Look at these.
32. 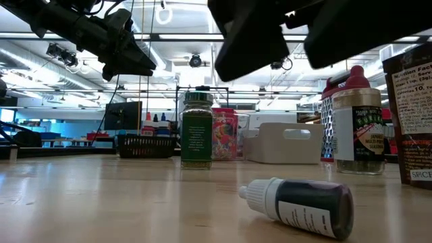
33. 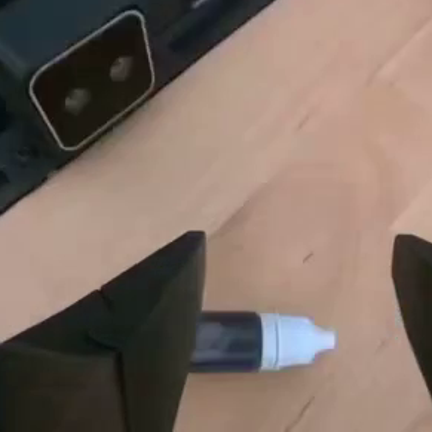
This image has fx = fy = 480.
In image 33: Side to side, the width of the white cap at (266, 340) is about 1.4 cm.
